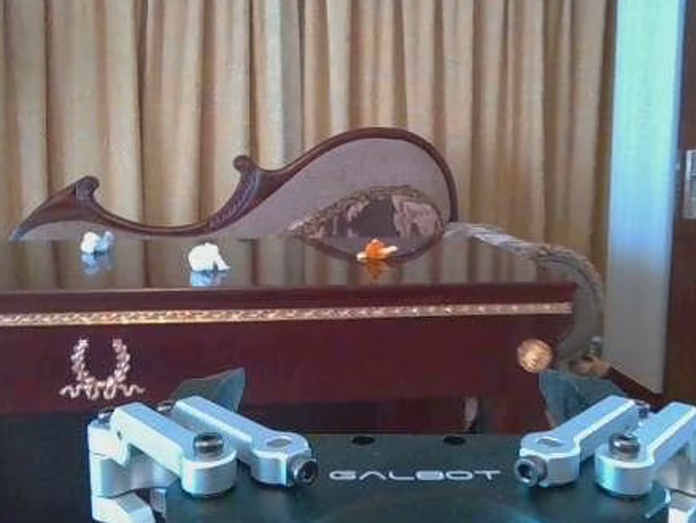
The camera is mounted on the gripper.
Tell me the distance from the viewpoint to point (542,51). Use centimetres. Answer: 289.9 centimetres
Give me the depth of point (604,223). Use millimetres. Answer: 3069 millimetres
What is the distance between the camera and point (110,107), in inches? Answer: 108.0 inches
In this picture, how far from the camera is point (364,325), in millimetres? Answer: 778 millimetres
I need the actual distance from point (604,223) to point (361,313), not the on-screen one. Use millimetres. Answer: 2634 millimetres
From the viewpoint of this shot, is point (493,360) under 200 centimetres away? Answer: yes
